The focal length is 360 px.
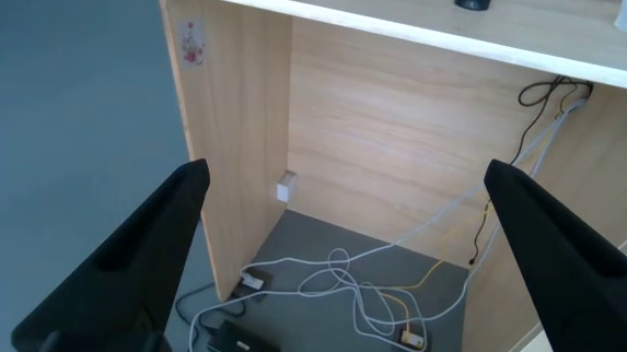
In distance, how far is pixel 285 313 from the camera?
111.9 cm

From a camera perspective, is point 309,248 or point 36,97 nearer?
point 309,248

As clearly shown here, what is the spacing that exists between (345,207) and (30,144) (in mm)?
1406

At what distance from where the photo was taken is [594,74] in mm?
383

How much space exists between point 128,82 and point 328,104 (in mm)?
1365

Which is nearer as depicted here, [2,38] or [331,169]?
[331,169]

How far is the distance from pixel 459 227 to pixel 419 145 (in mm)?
331

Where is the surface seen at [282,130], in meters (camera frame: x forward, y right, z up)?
(1.118, -0.091, 0.137)

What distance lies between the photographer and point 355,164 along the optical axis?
1161 millimetres

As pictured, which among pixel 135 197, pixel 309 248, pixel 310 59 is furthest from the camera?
pixel 135 197

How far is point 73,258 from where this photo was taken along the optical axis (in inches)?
48.20

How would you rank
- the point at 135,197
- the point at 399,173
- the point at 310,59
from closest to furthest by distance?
the point at 310,59
the point at 399,173
the point at 135,197

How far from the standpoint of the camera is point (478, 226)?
1.133 metres

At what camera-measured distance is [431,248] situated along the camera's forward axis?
1.266 metres

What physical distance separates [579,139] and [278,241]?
943 mm

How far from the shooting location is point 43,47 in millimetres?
2172

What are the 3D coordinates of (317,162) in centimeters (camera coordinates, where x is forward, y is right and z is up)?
(120.6, 1.8, 4.3)

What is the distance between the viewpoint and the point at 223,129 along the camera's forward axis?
31.86 inches

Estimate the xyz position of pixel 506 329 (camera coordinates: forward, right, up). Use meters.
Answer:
(0.810, 0.446, -0.355)

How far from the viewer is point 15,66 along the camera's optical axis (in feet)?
6.669

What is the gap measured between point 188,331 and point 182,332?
0.018m

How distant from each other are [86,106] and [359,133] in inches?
56.90

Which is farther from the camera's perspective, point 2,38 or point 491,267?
point 2,38
